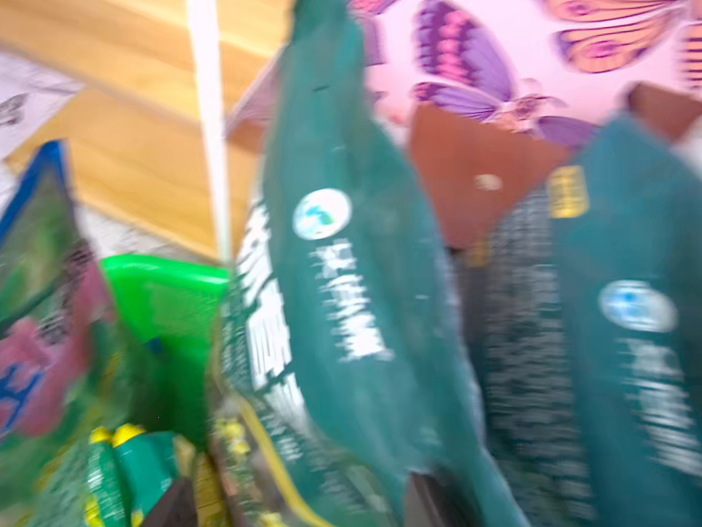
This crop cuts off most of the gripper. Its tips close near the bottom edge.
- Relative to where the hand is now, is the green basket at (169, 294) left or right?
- left
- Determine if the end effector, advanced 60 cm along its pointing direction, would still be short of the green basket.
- no
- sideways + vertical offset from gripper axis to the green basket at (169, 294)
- left 12.5 cm, down 10.1 cm
